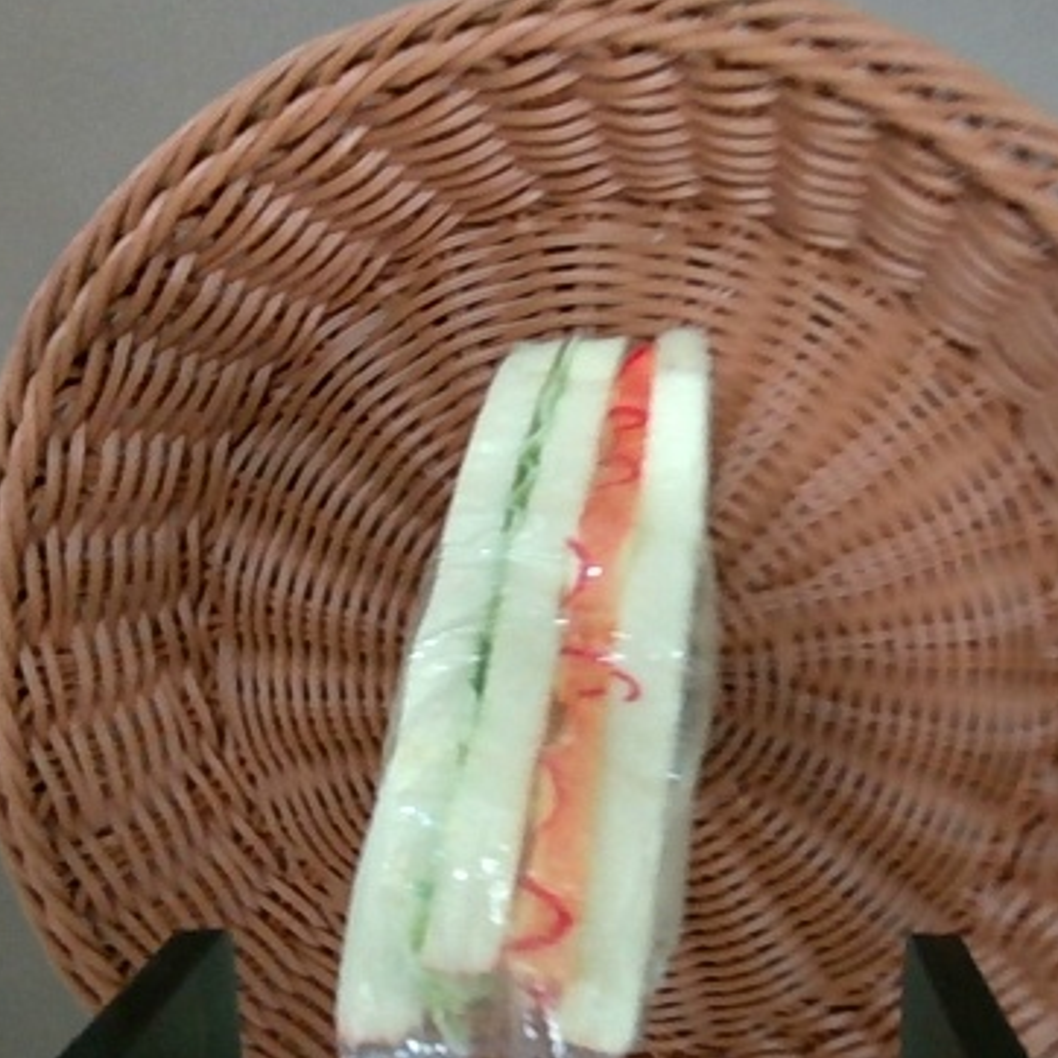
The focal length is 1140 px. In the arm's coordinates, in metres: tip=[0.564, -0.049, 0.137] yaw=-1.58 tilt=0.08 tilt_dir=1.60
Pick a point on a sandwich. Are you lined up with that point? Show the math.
Sandwich: at (553, 749)
Going straight down, the gripper lands at: (596, 894)
Offset right in the image ~ -0.009 m
Offset up in the image ~ 0.020 m
Image right, in the arm's axes = (cos(yaw), sin(yaw)) = (cos(-1.58), sin(-1.58)) = (-0.009, -1.000)
Image up, in the arm's axes = (-sin(yaw), cos(yaw)) = (1.000, -0.009)
Move = offset right * image right + offset up * image up = -0.009 * (-0.009, -1.000) + 0.020 * (1.000, -0.009) = (0.020, 0.009) m
Target = tip + move = (0.564, -0.049) + (0.020, 0.009) = (0.584, -0.040) m
Length of the move = sqrt(0.020**2 + 0.009**2) = 0.022 m
Lined up (within 0.02 m)? 0.022 >= 0.02, so no
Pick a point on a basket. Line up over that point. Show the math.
Basket: at (1036, 606)
Going straight down, the gripper lands at: (596, 894)
Offset right in the image ~ 0.093 m
Offset up in the image ~ 0.028 m
Image right, in the arm's axes = (cos(yaw), sin(yaw)) = (cos(-1.58), sin(-1.58)) = (-0.009, -1.000)
Image up, in the arm's axes = (-sin(yaw), cos(yaw)) = (1.000, -0.009)
Move = offset right * image right + offset up * image up = 0.093 * (-0.009, -1.000) + 0.028 * (1.000, -0.009) = (0.027, -0.093) m
Target = tip + move = (0.564, -0.049) + (0.027, -0.093) = (0.591, -0.142) m
Length of the move = sqrt(0.027**2 + (-0.093)**2) = 0.097 m
Lined up to begin with (within 0.02 m)? 0.097 >= 0.02, so no
